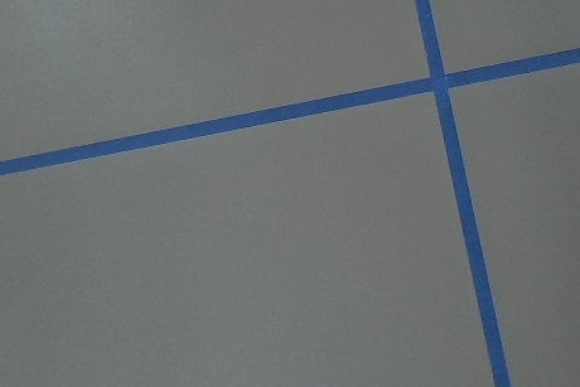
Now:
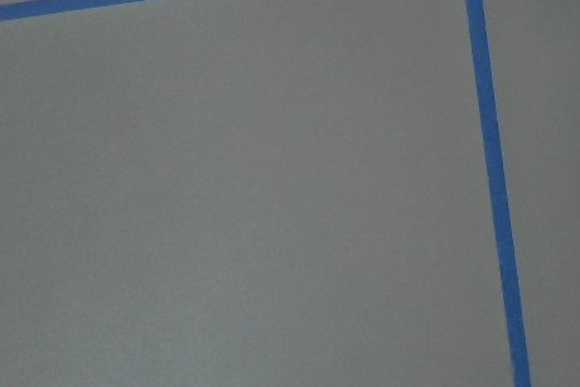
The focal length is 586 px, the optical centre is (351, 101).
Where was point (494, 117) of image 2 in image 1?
[475, 232]
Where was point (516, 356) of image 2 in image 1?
out of view
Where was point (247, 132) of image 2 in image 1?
[256, 257]
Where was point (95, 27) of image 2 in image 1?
[119, 169]
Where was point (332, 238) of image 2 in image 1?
[337, 352]
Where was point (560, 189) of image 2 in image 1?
[540, 295]
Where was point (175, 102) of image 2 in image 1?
[191, 233]
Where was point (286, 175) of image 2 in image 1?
[292, 295]
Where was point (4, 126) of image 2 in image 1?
[39, 263]
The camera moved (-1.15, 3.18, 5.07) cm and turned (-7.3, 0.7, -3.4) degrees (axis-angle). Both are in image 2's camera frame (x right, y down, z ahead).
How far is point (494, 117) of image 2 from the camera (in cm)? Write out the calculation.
Same point in image 1: (475, 232)
Lens distortion: small
Without the rotation = (475, 232) rotated by (7.3, -0.7, 3.4) degrees = (459, 162)
Disparity in y = 162 - 117 = 45 px
Pixels from centre = 162 - 101 = 61 px
Depth = (focal length * move down - pixels from centre * move ahead) / disparity = (586 * 3.18 - 61 * 5.07) / 45 = (1863.48 - 309.27) / 45 = 1554.21 / 45 = 34.5 cm
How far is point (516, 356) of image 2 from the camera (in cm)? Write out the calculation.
Same point in image 1: out of view, so can't triangulate
Depth ≈ 35.0 cm
